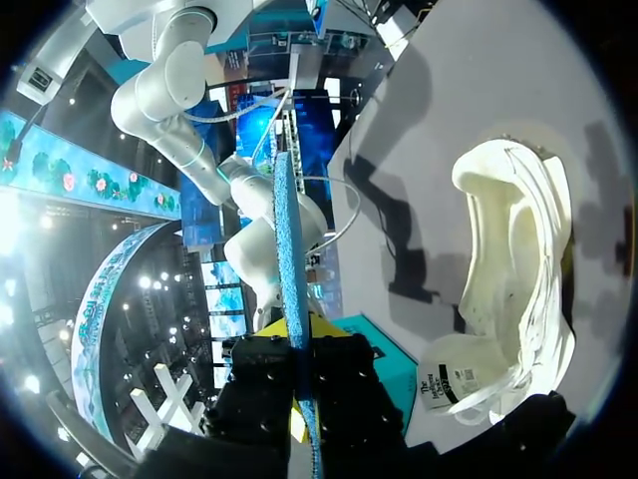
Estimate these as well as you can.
Of the two, the surface at 281,199 and the surface at 163,269, which one is farther back? Format: JSON

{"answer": "surface at 163,269"}

What's the length of the vector from the surface at 200,147 to the surface at 281,199 in cm? Format: JSON

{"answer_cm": 54.0}

How far back from the lens is the surface at 246,258 in cm? Format: JSON

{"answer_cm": 33.1}

How far off is the surface at 433,393 from whoever took this picture in cm? Format: JSON

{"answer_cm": 8.7}

How far apart, point to point, are the surface at 140,315 and the surface at 246,258 in cm? Format: JSON

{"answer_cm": 514.7}

Can you estimate how far the surface at 159,260 is from the surface at 163,269 in cm? Format: JSON

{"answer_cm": 30.1}

